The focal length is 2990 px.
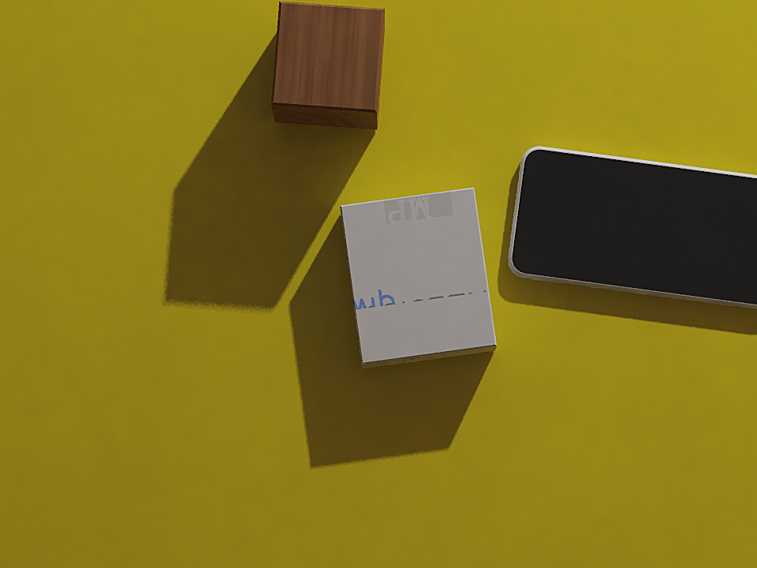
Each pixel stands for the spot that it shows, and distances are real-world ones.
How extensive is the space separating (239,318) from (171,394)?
0.176 ft

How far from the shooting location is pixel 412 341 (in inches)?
61.28

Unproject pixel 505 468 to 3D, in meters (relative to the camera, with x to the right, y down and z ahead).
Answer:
(0.067, 0.097, 1.577)

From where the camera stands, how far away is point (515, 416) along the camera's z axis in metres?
1.580

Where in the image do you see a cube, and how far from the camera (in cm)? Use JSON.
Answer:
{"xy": [328, 65], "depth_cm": 154.6}

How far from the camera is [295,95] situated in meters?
1.545

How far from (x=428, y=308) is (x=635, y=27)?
0.193 m

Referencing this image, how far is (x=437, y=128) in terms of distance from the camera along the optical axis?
1598mm

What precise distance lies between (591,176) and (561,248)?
4.2 centimetres

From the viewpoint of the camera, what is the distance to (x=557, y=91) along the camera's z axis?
1.600 meters

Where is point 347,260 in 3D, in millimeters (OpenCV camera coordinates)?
(-16, -12, 1569)

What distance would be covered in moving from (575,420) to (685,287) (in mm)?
91

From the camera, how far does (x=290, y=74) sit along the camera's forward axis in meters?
1.546

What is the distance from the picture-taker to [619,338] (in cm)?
158.4

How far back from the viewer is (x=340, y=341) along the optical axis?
1.585 metres
